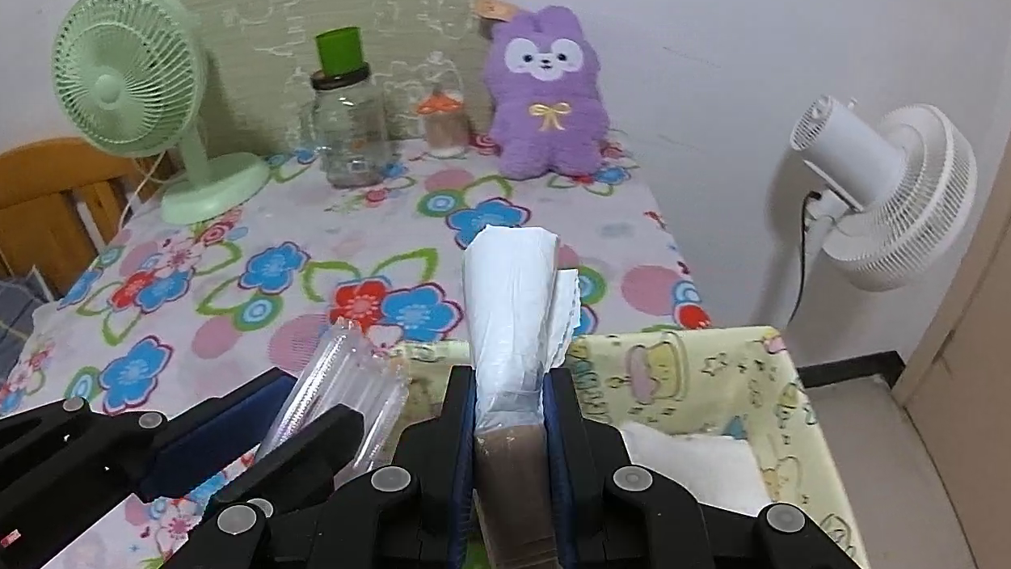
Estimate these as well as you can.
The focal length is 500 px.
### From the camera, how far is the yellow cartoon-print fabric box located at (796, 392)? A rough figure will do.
From the lens, the yellow cartoon-print fabric box located at (796, 392) is about 19 centimeters away.

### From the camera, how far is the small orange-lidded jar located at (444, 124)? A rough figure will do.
From the lens, the small orange-lidded jar located at (444, 124) is about 59 centimeters away.

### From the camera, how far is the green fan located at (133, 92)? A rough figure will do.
From the lens, the green fan located at (133, 92) is about 40 centimeters away.

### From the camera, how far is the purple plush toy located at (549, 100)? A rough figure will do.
From the lens, the purple plush toy located at (549, 100) is about 53 centimeters away.

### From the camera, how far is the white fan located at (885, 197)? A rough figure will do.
From the lens, the white fan located at (885, 197) is about 52 centimeters away.

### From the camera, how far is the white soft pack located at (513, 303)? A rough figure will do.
From the lens, the white soft pack located at (513, 303) is about 13 centimeters away.

